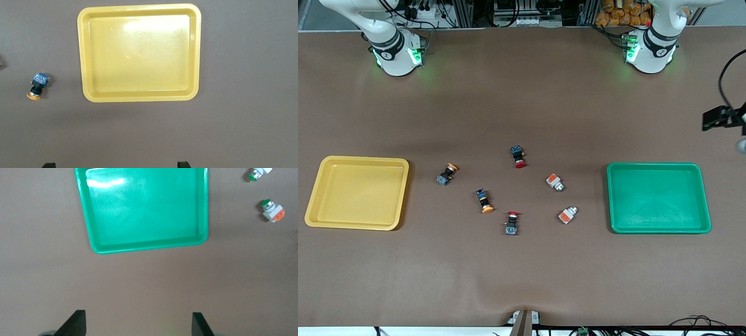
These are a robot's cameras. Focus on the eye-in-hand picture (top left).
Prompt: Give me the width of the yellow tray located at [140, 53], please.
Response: 33.3cm.

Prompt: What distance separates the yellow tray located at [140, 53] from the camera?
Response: 59.3cm.

